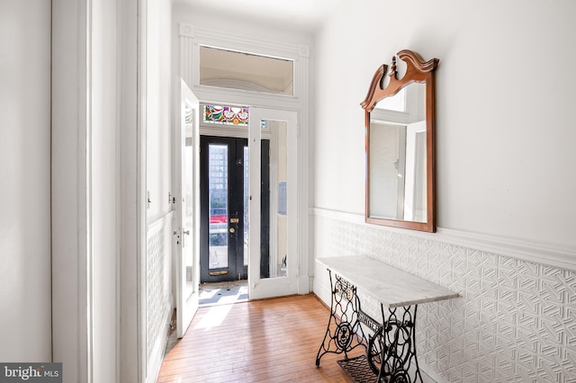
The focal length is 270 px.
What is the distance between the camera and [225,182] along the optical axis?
378cm

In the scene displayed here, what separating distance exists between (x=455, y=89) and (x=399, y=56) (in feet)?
1.85

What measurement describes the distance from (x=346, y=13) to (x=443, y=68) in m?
1.51

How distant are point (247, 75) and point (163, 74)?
1.16m

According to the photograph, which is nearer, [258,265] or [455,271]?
[455,271]

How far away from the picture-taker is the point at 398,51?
1.97 metres

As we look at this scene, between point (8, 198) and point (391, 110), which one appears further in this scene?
point (391, 110)

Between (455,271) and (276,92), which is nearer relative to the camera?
(455,271)

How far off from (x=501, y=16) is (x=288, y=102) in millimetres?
2208

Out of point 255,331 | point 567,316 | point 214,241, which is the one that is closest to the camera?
point 567,316

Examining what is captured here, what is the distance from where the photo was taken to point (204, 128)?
12.0ft

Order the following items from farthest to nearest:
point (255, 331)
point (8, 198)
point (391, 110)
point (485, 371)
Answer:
point (255, 331)
point (391, 110)
point (485, 371)
point (8, 198)

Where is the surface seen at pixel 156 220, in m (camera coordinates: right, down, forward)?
(-0.94, 0.21, 1.93)

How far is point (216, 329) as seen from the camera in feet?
8.14

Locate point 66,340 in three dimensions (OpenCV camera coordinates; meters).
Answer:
(-0.80, 0.53, 0.97)

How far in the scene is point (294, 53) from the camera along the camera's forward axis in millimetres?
3254

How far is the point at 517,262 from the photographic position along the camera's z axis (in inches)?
46.9

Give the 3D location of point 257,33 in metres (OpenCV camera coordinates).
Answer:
(-0.35, -1.82, 3.11)

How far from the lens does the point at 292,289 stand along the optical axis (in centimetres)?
328

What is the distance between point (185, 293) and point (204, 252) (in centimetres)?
124

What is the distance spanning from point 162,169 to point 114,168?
34.4 inches

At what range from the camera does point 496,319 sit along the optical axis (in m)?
1.27

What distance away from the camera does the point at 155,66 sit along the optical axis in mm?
1974
